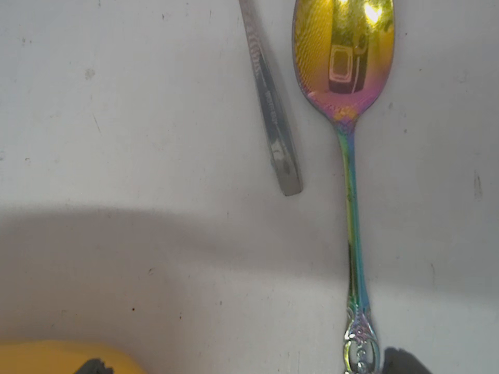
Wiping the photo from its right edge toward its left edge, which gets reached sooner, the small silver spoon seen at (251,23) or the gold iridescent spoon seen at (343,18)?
the gold iridescent spoon
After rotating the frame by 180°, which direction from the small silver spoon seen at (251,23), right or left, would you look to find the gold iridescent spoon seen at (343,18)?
left
